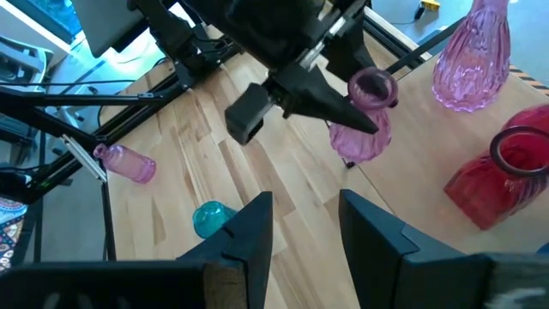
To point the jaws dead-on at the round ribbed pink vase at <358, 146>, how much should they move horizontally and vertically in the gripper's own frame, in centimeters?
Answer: 6.5 right / 3.1 down
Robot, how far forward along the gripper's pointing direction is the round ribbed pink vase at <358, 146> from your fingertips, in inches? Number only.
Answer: 6.1
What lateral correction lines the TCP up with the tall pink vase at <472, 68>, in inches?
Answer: 6.9 right
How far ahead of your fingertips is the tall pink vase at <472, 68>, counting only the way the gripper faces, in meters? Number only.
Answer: 0.182
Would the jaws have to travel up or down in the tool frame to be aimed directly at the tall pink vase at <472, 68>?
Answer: up
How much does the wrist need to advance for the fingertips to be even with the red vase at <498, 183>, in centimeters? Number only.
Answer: 8.7
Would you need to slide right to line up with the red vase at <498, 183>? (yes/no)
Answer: yes
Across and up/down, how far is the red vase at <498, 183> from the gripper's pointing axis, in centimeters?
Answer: 15.0 right / 3.6 down
